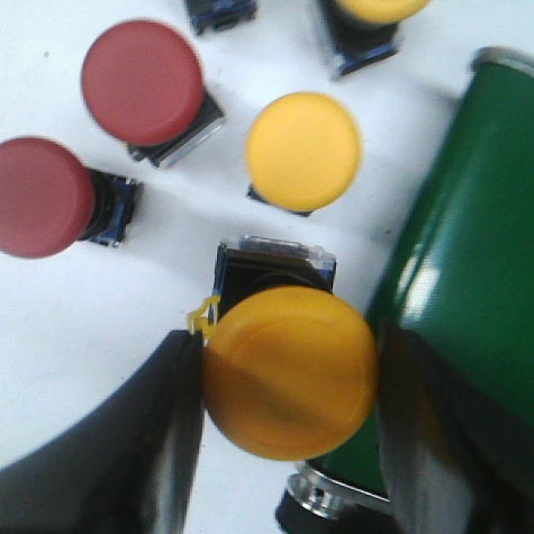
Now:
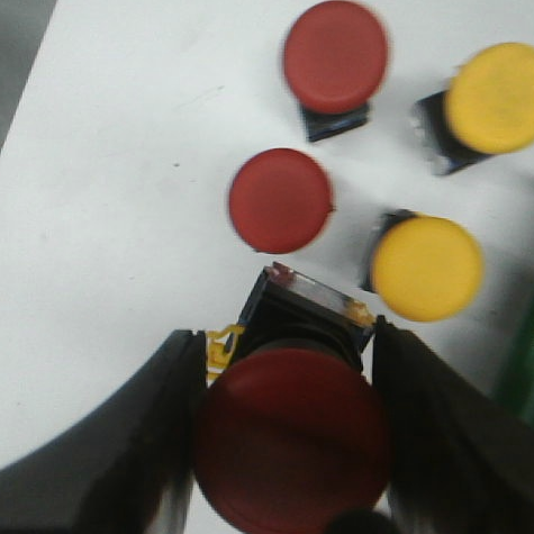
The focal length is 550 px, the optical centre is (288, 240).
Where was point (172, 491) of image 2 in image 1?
on the gripper
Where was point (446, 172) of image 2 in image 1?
[342, 73]
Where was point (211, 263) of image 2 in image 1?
hidden
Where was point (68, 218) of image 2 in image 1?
out of view
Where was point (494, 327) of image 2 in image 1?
[387, 245]
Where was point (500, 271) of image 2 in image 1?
[396, 186]
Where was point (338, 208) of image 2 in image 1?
[228, 112]
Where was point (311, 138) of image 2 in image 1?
[195, 25]
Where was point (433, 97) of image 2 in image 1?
out of view
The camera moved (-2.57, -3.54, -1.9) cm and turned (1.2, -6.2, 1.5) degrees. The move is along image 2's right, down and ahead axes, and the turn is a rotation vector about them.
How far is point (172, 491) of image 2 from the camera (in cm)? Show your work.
Match in image 1: it moves with the camera, so can't triangulate
Depth by eye ≈ 9.4 cm
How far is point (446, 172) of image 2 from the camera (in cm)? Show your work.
Match in image 1: (342, 73)
Lens distortion: small
Without the rotation = (342, 73) rotated by (-1.2, 6.2, -1.5) degrees = (398, 81)
Parallax in y = 81 − 172 = -91 px
Pixels from centre = 81 − 240 = -159 px
Depth = (focal length × move down − pixels from centre × move ahead) ÷ parallax = (550 × (-3.54) − (-159) × (-1.9)) ÷ (-91) = (-1947 − 302.1) ÷ (-91) = -2249.1 ÷ (-91) = 24.7 cm
